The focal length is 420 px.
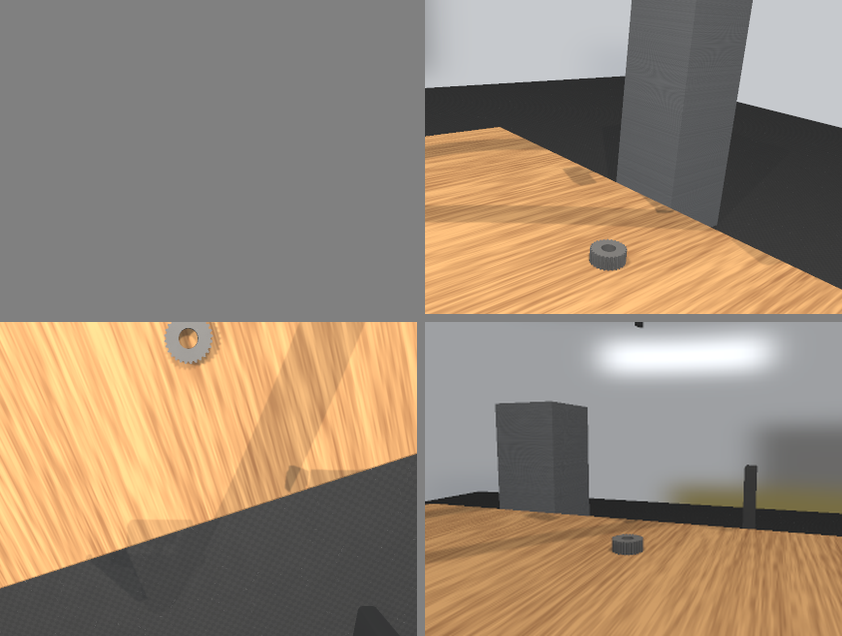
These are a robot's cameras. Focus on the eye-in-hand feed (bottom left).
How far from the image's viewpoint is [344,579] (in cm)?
134.4

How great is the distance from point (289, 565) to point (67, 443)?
1.046 metres

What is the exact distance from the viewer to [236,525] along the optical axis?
1.267 metres

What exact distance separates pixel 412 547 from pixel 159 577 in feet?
2.562

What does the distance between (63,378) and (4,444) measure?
0.278ft

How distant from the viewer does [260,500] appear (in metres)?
0.420

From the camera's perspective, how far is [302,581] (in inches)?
52.65

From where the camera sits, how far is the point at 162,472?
0.405 m

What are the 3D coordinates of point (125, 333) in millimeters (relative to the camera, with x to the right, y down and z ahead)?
(-71, -125, 367)

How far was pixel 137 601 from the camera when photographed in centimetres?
132.4

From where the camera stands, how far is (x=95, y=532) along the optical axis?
419mm

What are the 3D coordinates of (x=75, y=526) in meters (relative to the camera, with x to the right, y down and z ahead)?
(-0.133, 0.047, 0.416)

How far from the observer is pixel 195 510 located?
0.419 metres

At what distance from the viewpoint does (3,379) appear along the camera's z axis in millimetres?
371

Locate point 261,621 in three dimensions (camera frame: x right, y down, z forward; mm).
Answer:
(172, 461, 1373)
